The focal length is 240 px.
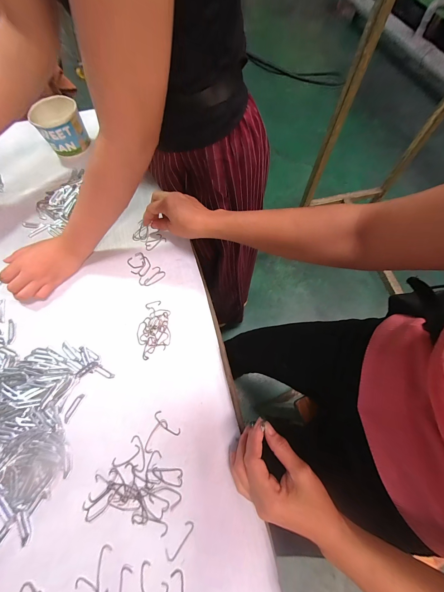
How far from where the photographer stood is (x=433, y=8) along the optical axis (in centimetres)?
166.4

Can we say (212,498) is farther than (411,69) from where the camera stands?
No

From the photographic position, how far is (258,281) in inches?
46.77

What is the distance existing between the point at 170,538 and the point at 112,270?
0.37 m

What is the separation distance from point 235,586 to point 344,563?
0.374ft

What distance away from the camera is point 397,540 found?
0.33 metres

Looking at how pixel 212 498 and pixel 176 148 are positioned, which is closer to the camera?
pixel 212 498

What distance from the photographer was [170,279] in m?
0.41

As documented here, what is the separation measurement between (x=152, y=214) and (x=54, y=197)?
0.22 meters

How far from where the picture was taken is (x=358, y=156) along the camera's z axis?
1.63m

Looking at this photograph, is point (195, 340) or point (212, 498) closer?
point (212, 498)

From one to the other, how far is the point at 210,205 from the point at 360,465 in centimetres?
50.8

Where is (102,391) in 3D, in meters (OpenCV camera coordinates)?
(-0.166, 0.132, 0.340)

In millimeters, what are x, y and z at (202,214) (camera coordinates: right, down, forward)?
(-30, -122, 367)

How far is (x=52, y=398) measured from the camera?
331mm

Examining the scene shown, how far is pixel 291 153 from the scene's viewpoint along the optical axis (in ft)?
4.76

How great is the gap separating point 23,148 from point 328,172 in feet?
5.34

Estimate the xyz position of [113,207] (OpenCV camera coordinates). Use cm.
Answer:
(-15.3, -12.5, 34.5)

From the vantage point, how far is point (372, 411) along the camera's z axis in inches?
11.88

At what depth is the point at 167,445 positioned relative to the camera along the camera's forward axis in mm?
311

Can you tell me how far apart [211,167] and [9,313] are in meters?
0.40
